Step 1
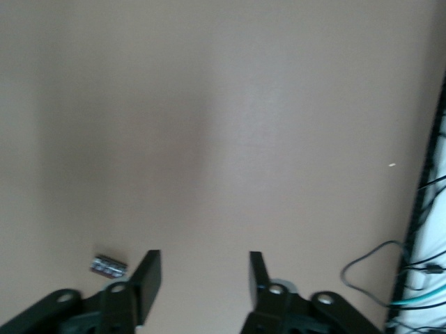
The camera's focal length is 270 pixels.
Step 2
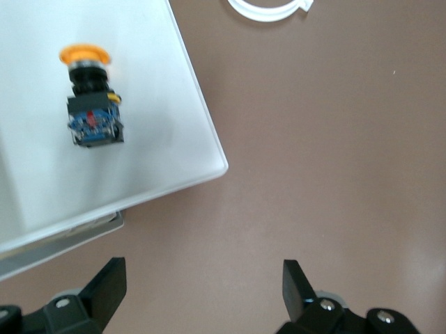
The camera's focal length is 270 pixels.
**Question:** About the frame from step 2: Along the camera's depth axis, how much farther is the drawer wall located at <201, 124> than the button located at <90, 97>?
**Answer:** Around 1.4 in.

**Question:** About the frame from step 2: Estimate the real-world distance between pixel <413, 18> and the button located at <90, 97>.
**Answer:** Around 23.1 in.

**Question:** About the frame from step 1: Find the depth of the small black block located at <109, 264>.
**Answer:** Around 19.8 in.

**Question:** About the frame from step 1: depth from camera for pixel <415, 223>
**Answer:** Around 20.2 in.

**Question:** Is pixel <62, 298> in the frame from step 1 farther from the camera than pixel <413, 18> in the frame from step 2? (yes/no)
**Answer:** No.

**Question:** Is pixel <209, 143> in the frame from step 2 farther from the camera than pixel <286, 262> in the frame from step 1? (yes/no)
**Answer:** No.

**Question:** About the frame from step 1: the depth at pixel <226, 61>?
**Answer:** Around 18.1 in.

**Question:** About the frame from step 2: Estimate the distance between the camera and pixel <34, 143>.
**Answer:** Around 9.6 in.

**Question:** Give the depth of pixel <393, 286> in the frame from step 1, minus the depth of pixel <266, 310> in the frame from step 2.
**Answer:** 3.6 in.

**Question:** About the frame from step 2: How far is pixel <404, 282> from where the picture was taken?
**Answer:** Around 18.0 in.

